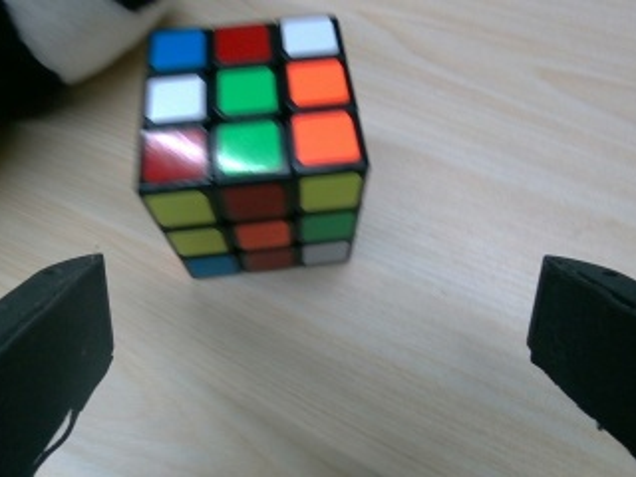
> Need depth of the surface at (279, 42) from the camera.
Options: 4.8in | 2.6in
4.8in
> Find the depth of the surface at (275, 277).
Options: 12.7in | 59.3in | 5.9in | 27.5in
5.9in
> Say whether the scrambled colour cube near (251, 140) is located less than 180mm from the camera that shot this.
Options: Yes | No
Yes
